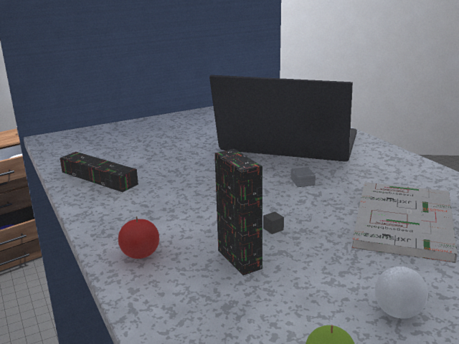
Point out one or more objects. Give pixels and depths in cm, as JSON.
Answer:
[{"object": "block", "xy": [303, 177], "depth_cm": 110.9}, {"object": "box", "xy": [100, 171], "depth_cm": 113.3}]

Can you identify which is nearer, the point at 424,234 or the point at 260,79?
the point at 424,234

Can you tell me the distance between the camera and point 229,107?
124.4 cm

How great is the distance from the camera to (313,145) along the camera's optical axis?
4.068 ft

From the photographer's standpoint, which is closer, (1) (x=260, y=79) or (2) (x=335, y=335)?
(2) (x=335, y=335)

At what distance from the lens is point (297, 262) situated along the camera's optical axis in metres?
0.852

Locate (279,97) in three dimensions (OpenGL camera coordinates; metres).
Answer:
(0.113, 0.170, -1.187)

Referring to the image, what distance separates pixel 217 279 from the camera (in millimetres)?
814

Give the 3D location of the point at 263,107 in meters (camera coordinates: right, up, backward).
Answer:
(0.079, 0.151, -1.215)

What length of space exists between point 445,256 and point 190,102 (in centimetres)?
100.8

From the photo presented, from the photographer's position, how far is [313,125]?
1.206 meters

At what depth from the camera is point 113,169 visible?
1.133 m

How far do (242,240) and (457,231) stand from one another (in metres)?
0.411

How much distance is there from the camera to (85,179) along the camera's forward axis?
3.852 ft

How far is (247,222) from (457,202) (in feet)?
1.614

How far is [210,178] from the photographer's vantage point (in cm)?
116.8

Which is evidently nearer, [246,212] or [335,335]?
[335,335]

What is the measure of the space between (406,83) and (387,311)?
3.106m
